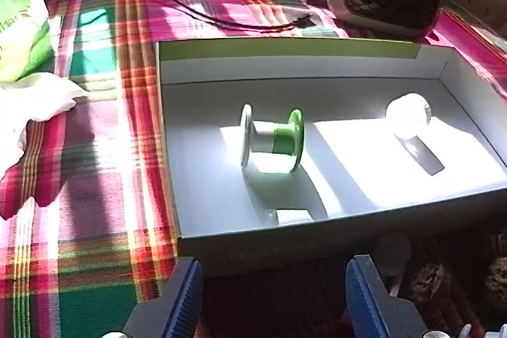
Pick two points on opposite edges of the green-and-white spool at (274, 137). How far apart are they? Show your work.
Physical size ≈ 3.2 cm
Edges: (241, 135), (303, 139)
Apparent size = √((303 - 241)² + (139 - 135)²) = 62 px
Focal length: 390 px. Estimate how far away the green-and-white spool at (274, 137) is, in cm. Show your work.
Depth = focal length · physical size / apparent size = 390 · 3.2 / 62 = 20.1 cm
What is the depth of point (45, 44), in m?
0.25
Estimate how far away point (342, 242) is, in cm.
17.3
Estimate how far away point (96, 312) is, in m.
0.15
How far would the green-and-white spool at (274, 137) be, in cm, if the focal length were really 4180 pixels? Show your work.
Depth = focal length · physical size / apparent size = 4180 · 3.2 / 62 = 215.7 cm
